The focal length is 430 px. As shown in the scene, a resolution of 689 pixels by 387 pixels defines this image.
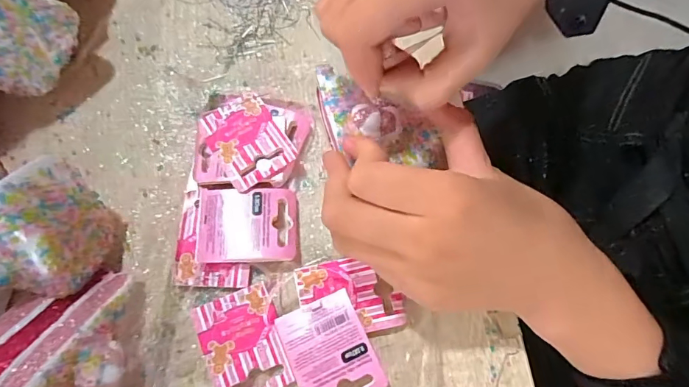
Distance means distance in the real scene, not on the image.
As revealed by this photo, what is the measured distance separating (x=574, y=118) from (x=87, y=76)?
0.396 m

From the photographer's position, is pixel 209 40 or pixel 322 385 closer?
pixel 322 385

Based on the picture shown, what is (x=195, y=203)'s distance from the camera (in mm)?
269

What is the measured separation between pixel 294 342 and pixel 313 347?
0.012m

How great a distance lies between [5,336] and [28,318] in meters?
0.012

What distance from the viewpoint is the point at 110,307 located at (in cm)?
23.2

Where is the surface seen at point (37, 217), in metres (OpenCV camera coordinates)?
(-0.151, 0.012, 0.212)

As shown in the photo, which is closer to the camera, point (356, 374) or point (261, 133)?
point (356, 374)

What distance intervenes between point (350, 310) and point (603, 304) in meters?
0.128

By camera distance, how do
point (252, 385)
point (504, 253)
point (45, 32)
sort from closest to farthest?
point (504, 253) → point (252, 385) → point (45, 32)

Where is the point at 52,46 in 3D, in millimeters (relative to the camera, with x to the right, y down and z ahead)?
(-184, -93, 271)

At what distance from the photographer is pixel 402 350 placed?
248 millimetres

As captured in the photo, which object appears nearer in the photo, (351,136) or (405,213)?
(405,213)

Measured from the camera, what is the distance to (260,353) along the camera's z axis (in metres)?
0.240

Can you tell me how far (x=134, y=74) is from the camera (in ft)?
0.999

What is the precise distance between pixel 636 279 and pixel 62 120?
411 mm

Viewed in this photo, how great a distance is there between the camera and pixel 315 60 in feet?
1.012

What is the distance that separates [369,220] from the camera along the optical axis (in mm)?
194

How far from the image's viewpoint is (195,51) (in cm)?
31.3

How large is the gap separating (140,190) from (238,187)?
6.9 centimetres

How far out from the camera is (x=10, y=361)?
0.644 ft

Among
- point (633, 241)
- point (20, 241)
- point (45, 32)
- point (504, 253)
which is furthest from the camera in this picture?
point (633, 241)

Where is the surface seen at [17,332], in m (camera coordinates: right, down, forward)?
(-0.159, 0.068, 0.210)
